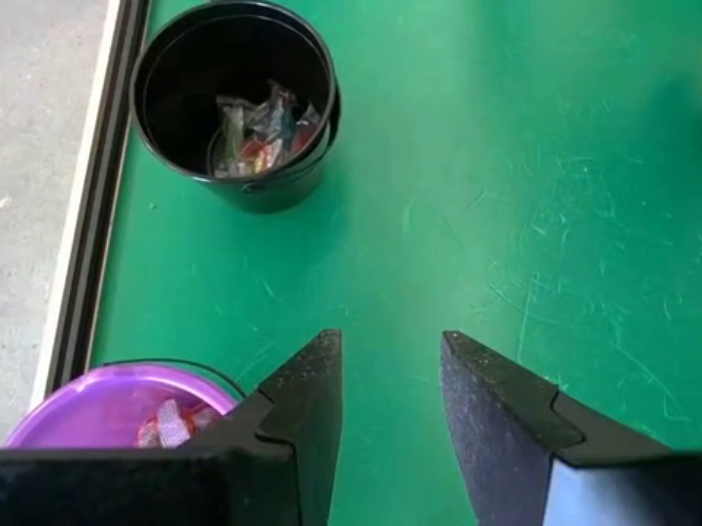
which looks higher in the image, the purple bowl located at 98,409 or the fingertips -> the fingertips
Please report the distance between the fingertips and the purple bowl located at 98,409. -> 26.2 centimeters
